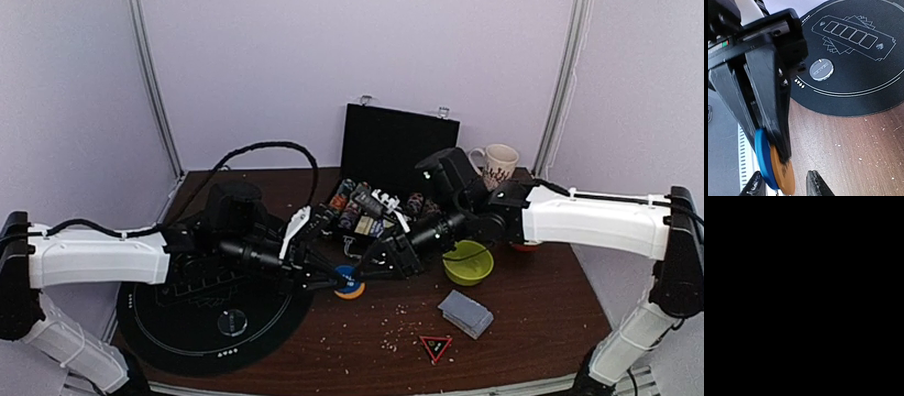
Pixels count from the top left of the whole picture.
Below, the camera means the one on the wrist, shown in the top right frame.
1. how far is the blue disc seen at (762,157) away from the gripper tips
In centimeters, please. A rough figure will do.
2
